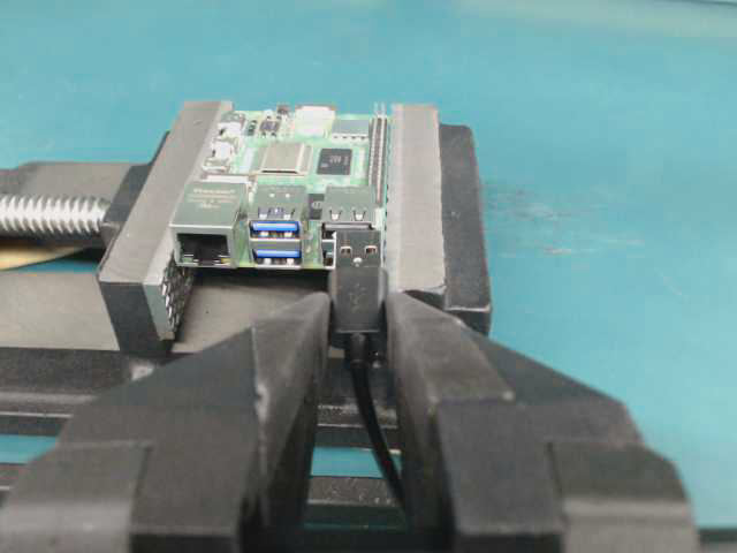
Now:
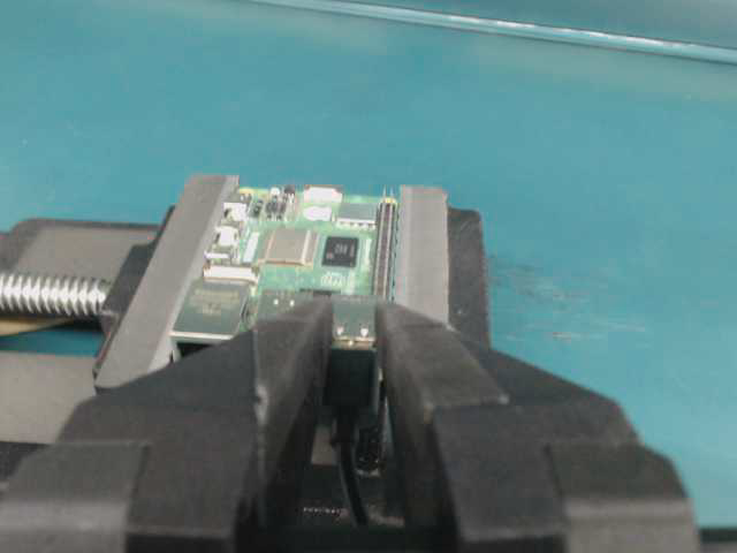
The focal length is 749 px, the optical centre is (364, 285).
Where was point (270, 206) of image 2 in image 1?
[264, 125]
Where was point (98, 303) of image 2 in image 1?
[99, 220]
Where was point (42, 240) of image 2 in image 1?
[41, 173]
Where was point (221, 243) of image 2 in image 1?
[217, 157]
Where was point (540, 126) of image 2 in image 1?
[530, 64]
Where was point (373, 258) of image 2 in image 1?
[367, 166]
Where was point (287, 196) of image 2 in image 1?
[280, 116]
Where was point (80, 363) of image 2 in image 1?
[84, 279]
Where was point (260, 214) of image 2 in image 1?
[255, 133]
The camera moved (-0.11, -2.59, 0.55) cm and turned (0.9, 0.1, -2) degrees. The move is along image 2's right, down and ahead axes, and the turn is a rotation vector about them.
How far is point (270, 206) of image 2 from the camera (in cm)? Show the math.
In image 1: (264, 125)
Lens distortion: small
Without the rotation = (264, 125) rotated by (-0.9, -0.1, 2) degrees = (268, 134)
Disparity in y = 134 - 206 = -72 px
Pixels from centre = 134 - 285 = -151 px
Depth = (focal length * move down - pixels from centre * move ahead) / disparity = (749 * (-2.59) - (-151) * 0.55) / (-72) = (-1939.91 - (-83.05)) / (-72) = -1856.86 / (-72) = 25.8 cm
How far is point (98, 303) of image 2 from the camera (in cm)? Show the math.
In image 1: (99, 220)
Lens distortion: small
Without the rotation = (99, 220) rotated by (-0.9, -0.1, 2) degrees = (100, 223)
Disparity in y = 223 - 303 = -80 px
Pixels from centre = 223 - 285 = -62 px
Depth = (focal length * move down - pixels from centre * move ahead) / disparity = (749 * (-2.59) - (-62) * 0.55) / (-80) = (-1939.91 - (-34.1)) / (-80) = -1905.81 / (-80) = 23.8 cm
